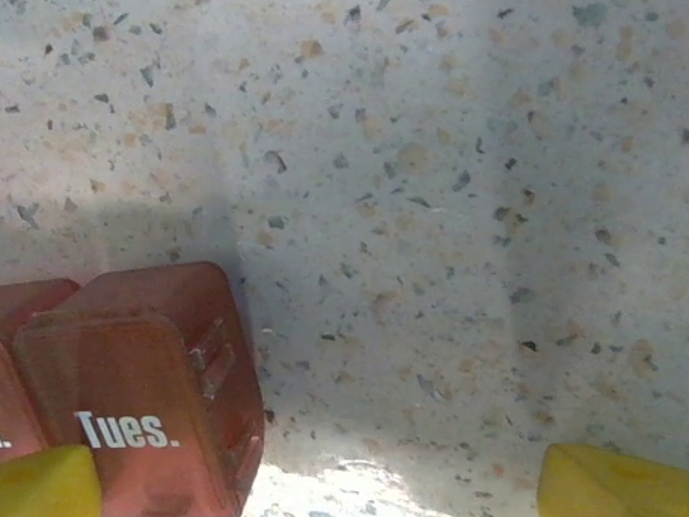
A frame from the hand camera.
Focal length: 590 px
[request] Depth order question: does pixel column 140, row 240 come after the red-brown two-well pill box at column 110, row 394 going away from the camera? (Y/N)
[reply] Y
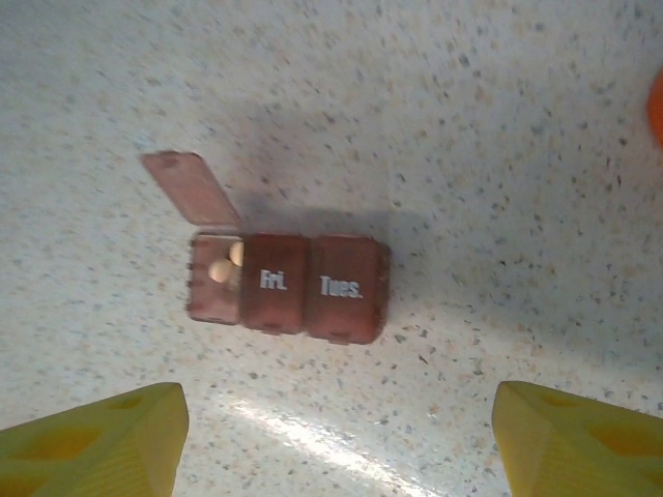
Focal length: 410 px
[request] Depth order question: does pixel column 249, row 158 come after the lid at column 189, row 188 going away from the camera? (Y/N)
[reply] Y
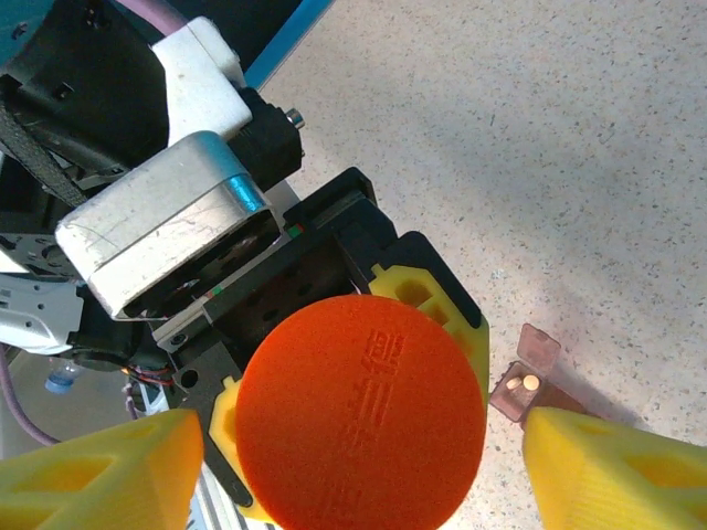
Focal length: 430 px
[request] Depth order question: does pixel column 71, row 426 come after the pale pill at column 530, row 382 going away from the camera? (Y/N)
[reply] Y
